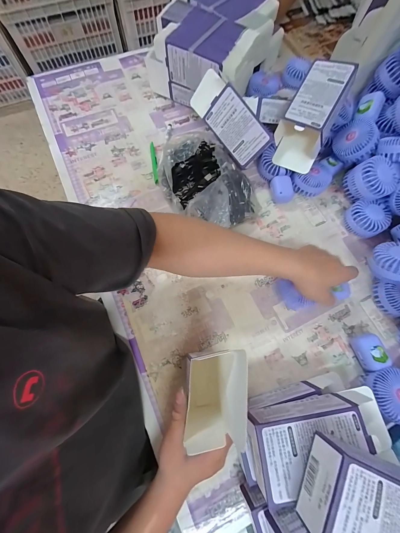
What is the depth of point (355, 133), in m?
0.434
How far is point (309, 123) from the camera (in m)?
0.415
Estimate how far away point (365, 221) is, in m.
0.423
